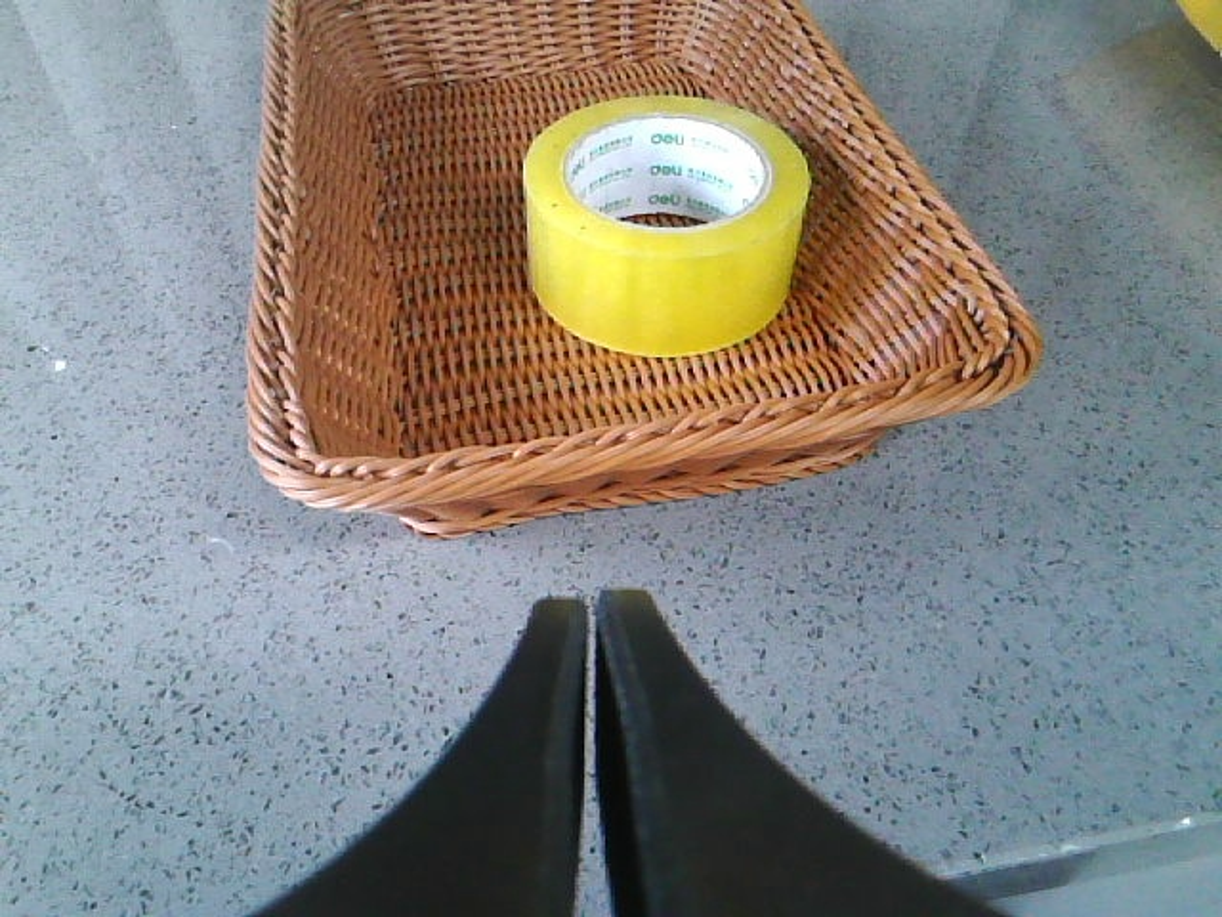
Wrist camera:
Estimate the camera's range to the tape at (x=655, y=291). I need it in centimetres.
33.6 cm
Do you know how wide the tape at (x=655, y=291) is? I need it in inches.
4.0 in
